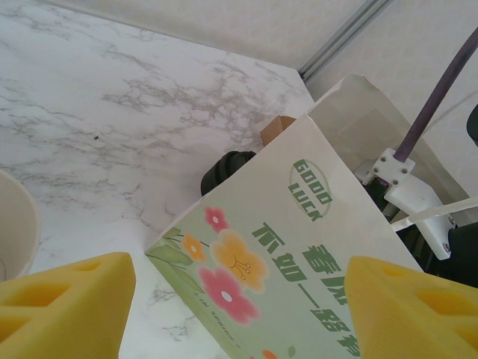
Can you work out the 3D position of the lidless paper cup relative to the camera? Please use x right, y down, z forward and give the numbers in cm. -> (-14.0, 3.4, 18.1)
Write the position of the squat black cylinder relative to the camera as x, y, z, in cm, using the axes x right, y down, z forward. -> (-1.8, -1.0, 38.8)
